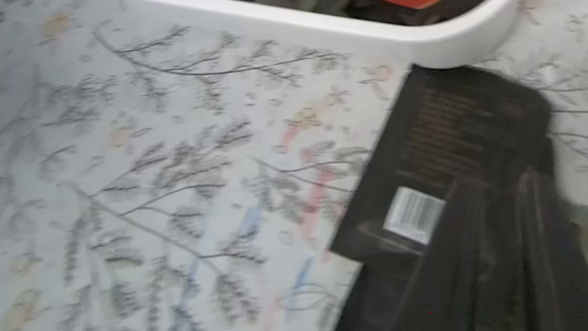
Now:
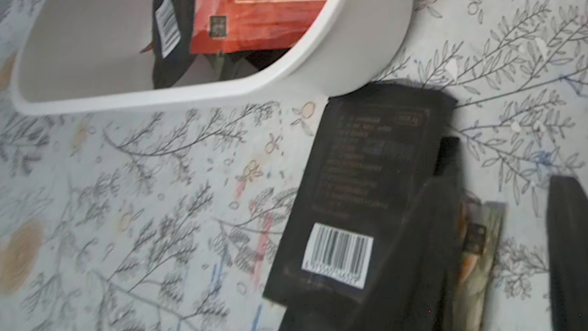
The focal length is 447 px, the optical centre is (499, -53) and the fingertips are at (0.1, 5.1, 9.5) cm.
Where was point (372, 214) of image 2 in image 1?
[479, 191]
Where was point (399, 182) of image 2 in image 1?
[505, 167]
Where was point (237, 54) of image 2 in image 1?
out of view
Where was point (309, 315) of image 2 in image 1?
[391, 276]
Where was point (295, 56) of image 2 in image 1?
[462, 26]
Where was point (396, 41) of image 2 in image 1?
[500, 34]
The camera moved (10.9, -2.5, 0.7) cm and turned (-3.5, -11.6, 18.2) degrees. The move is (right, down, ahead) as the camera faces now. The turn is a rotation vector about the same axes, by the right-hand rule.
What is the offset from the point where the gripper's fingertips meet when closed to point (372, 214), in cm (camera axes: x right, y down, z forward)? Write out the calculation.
Same point in image 1: (479, 191)
Lens distortion: small
Without the rotation = (479, 191) rotated by (3.5, 11.6, -18.2) degrees = (641, 143)
Disparity in x = 641 - 372 = 269 px
Pixels from centre = 641 - 499 = 142 px
Depth = (focal length * move right - pixels from centre * move ahead) / disparity = (447 * 10.9 - 142 * 0.7) / 269 = (4872.3 - 99.4) / 269 = 4772.9 / 269 = 17.7 cm
Right of the camera ≈ -5.0 cm
Down from the camera ≈ 9.9 cm
Offset = (right, down, depth) - fingertips = (-5.0, 9.9, 17.7) - (0.1, 5.1, 9.5) = (-5.1, 4.8, 8.2) cm
Between the fingers? no
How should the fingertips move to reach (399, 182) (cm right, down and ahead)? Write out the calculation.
Same point in image 1: (505, 167)
Lens distortion: small
Without the rotation = (505, 167) rotated by (3.5, 11.6, -18.2) degrees = (660, 115)
Disparity in x = 660 - 399 = 261 px
Pixels from centre = 660 - 499 = 161 px
Depth = (focal length * move right - pixels from centre * move ahead) / disparity = (447 * 10.9 - 161 * 0.7) / 261 = (4872.3 - 112.7) / 261 = 4759.6 / 261 = 18.2 cm
Right of the camera ≈ -4.1 cm
Down from the camera ≈ 8.9 cm
Offset = (right, down, depth) - fingertips = (-4.1, 8.9, 18.2) - (0.1, 5.1, 9.5) = (-4.2, 3.8, 8.7) cm
Between the fingers? no
